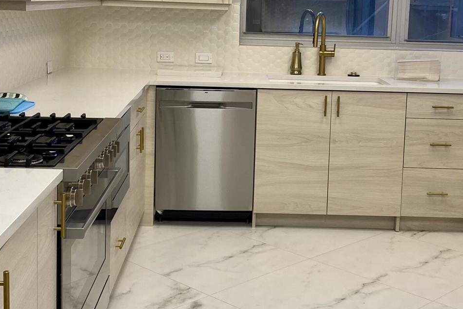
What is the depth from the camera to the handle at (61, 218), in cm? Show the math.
Edge pixels: (62, 192), (62, 237)
Real span across the line of sight ≈ 13.0 cm
Span in pixels = 237 − 192 = 45 px
Focal length ≈ 750 px
Depth = focal length × real span ÷ span in pixels = 750 × 13.0 ÷ 45 = 216.7 cm
